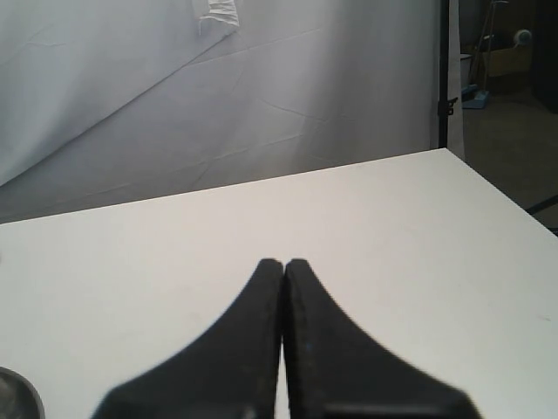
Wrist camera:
Input: Can you tell how far the spot at [186, 72] is from the camera, in cm? Format: JSON
Output: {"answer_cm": 102.7}
Input: Does the gap between the lens and the spot at [73, 31] exceed 60 centimetres? Format: JSON
Output: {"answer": true}
Input: Which of the spot at [287, 106] and the spot at [152, 273] is the camera farther from? Format: JSON
Output: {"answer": "spot at [287, 106]"}
Input: Quick sanity check: the spot at [353, 22] more than 46 centimetres out from the camera? Format: JSON
Output: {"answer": true}
